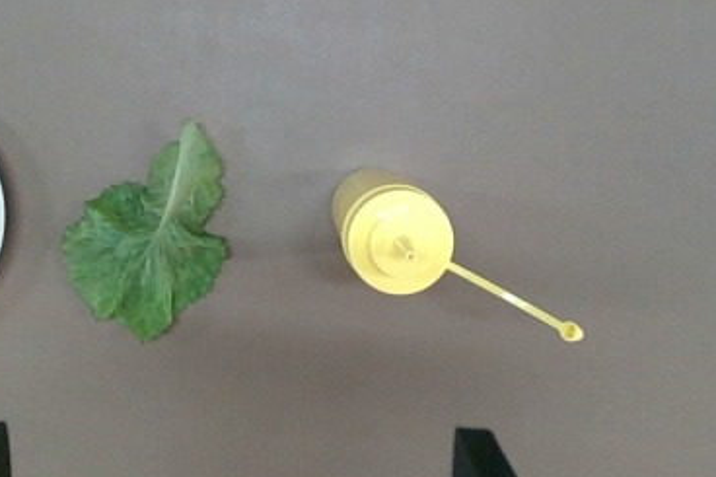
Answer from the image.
Give me the depth of the leaf @ (x=143, y=256). Answer: Roughly 58.4 centimeters from the viewpoint.
Planning a pinch grasp on the leaf @ (x=143, y=256): how wide is it? Answer: Approximately 13.9 centimeters.
